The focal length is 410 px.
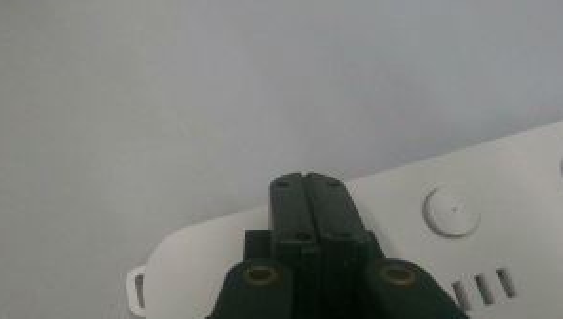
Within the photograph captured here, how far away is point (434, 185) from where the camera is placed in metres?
0.118

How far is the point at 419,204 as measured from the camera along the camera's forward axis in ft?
0.381

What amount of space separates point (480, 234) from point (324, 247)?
0.061 meters

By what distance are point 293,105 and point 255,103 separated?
0.049ft

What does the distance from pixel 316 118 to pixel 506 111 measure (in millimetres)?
72

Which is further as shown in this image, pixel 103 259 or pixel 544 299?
pixel 103 259

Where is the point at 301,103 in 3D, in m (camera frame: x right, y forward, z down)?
(0.007, 0.163, -0.022)

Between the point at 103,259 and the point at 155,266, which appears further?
the point at 103,259

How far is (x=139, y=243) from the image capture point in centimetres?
14.3

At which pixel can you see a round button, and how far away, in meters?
(451, 211), 0.114 meters

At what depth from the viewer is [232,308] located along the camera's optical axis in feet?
0.198

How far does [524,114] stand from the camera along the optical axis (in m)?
0.161

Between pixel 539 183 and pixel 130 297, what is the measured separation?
130mm

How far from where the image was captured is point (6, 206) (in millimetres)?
147

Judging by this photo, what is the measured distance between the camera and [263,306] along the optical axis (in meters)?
0.061

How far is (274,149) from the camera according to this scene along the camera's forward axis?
0.156m

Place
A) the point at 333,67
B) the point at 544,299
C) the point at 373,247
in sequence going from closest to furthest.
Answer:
the point at 373,247
the point at 544,299
the point at 333,67

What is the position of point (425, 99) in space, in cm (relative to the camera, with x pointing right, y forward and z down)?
(5.5, 16.3, -2.3)
